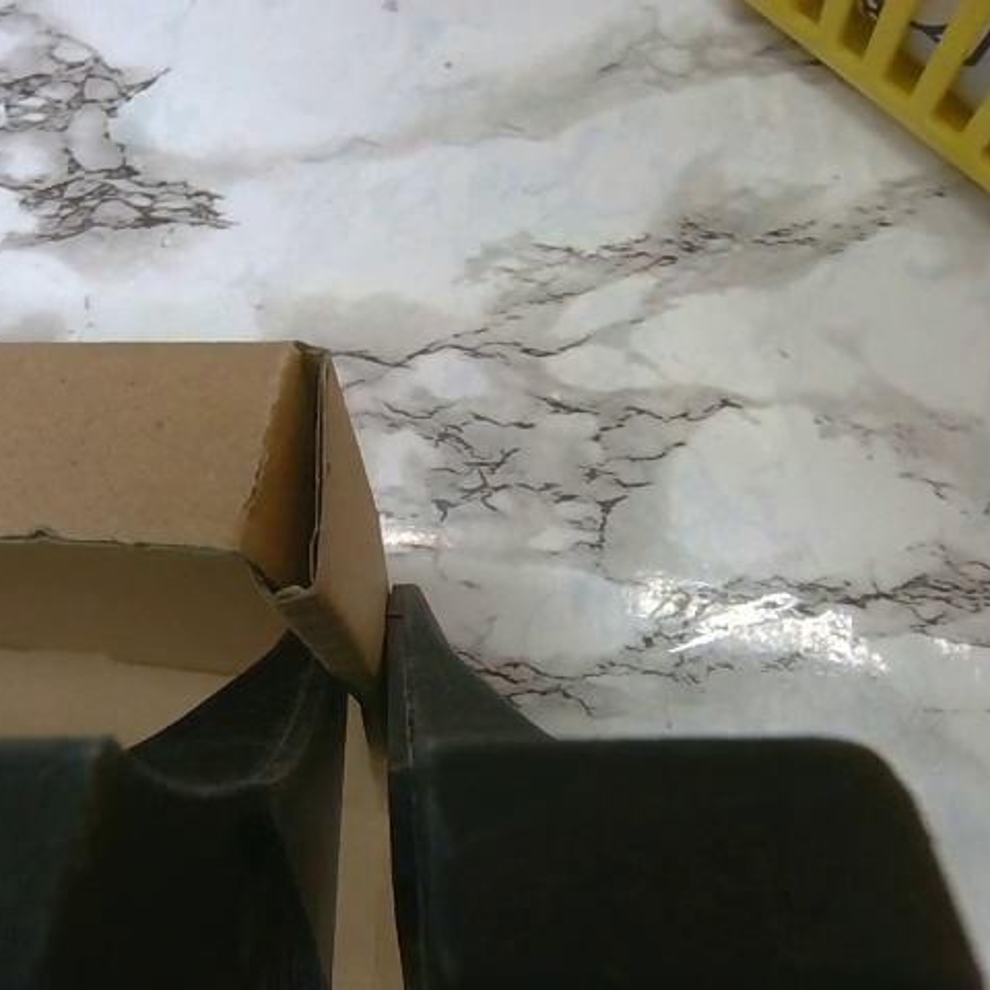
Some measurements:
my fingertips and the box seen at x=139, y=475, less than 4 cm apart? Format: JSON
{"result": false}
